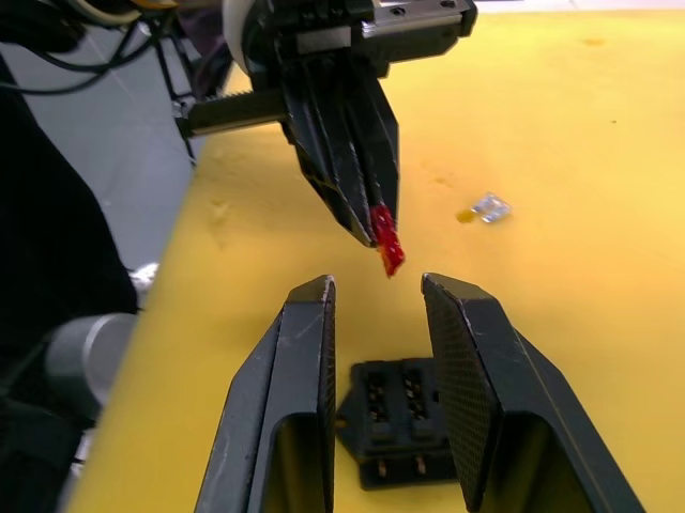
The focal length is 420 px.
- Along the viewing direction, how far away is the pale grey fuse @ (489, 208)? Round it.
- 0.26 meters
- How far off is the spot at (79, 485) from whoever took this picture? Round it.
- 0.17 meters
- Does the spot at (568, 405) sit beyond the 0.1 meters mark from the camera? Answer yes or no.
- no
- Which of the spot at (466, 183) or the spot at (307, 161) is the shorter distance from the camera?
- the spot at (307, 161)
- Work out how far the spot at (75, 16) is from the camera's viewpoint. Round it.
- 0.28 meters
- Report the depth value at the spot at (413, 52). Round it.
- 0.17 meters
